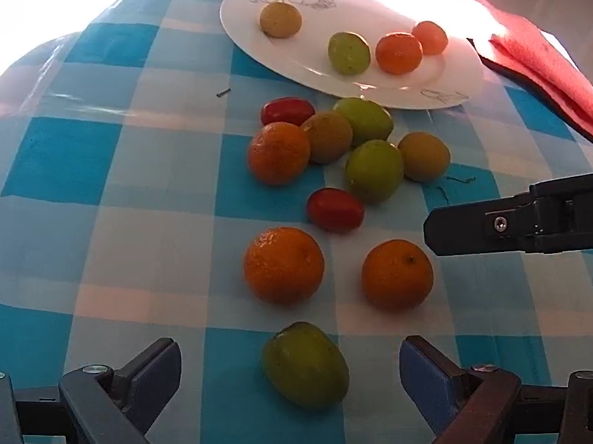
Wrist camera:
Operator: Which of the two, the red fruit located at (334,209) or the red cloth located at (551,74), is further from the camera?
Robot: red cloth
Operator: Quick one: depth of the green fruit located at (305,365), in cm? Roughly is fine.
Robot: 16
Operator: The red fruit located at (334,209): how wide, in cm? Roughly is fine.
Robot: 3
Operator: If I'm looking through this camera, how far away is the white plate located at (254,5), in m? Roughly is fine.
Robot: 0.34
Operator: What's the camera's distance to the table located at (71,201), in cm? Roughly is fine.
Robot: 22
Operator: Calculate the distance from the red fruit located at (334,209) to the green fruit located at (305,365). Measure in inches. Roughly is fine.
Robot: 3
